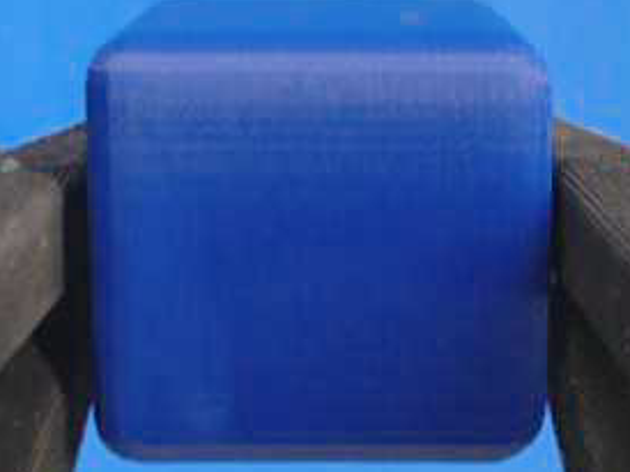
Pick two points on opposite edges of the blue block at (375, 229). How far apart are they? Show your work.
Real span: about 4.0 cm
Edge pixels: (90, 229), (550, 229)
Span in pixels = 550 - 90 = 460 px
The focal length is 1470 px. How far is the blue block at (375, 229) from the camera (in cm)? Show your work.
Depth = focal length * real span / span in pixels = 1470 * 4.0 / 460 = 12.8 cm
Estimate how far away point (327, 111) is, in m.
0.12
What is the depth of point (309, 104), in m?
0.12
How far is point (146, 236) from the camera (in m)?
0.12
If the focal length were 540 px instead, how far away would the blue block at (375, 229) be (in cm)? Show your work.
Depth = focal length * real span / span in pixels = 540 * 4.0 / 460 = 4.7 cm
